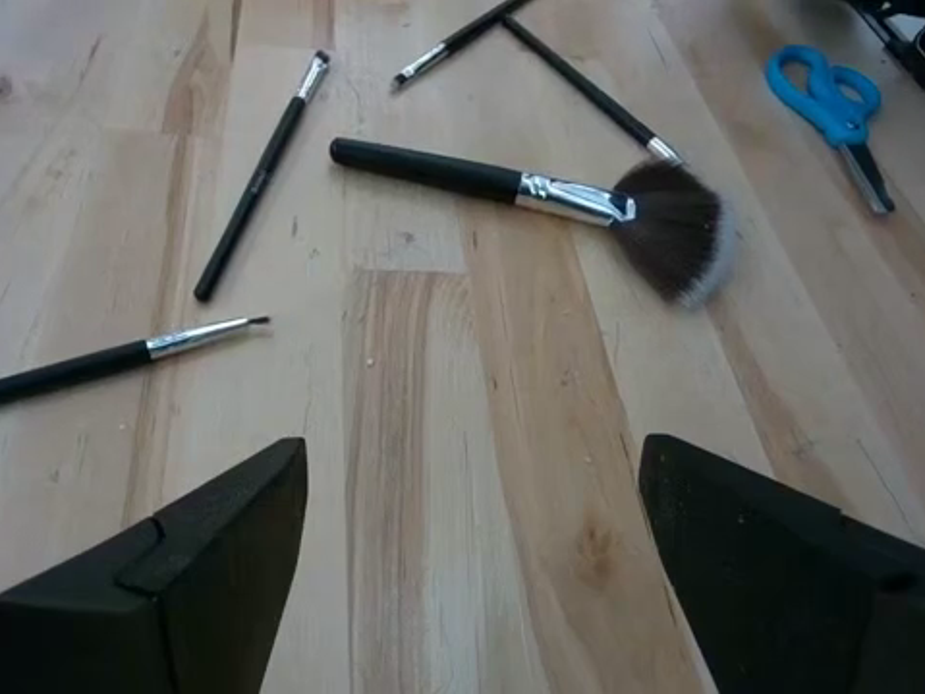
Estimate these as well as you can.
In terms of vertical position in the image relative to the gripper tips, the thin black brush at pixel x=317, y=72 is further up.
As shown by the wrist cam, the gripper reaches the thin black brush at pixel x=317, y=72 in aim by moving up.
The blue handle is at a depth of 0.29 meters.
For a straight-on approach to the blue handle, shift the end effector 0.19 meters to the right and 0.06 meters up.
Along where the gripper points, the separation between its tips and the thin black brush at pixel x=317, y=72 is 0.19 meters.
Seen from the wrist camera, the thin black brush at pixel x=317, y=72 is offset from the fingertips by 0.05 meters to the left.
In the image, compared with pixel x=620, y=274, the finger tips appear lower.
